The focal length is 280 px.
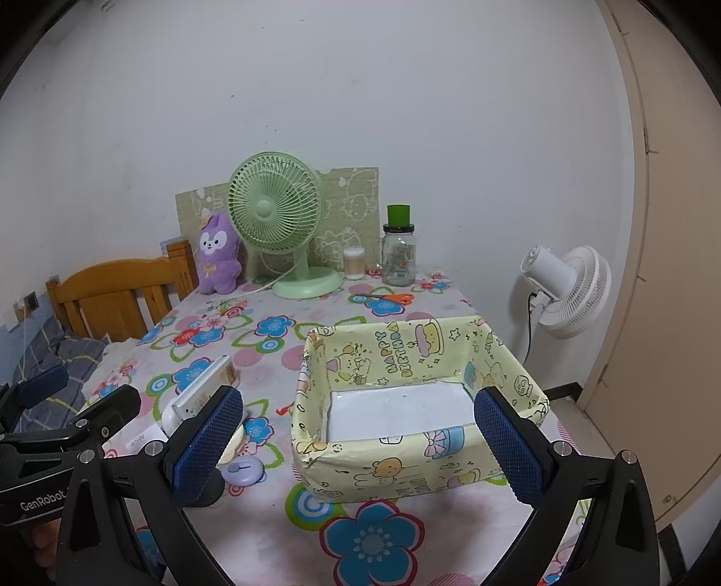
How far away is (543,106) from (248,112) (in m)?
0.884

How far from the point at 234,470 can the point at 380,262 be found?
0.644 m

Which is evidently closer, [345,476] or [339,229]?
[345,476]

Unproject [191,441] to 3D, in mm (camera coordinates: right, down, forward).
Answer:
(-52, 41, 68)

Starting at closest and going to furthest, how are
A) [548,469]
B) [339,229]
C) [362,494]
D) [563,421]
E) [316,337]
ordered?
[548,469], [362,494], [316,337], [339,229], [563,421]

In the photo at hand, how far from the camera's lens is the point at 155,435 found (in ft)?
0.759

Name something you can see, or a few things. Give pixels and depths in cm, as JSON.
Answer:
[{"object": "yellow cartoon-print box", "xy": [419, 408], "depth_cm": 29.7}, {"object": "white floor fan", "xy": [566, 284], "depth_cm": 59.5}]

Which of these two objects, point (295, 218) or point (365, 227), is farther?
point (365, 227)

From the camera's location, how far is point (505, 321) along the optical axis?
2.838 ft

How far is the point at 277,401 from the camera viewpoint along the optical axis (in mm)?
328

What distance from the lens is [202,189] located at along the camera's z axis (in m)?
0.647

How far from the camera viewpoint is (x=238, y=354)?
0.423m

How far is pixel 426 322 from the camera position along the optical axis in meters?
0.297

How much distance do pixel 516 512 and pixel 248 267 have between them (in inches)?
31.57

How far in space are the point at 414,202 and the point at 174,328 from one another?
2.199 feet

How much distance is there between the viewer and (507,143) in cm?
61.7

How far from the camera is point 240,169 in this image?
0.470m

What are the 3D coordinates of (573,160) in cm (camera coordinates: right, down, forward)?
(72.4, -49.9, 62.0)
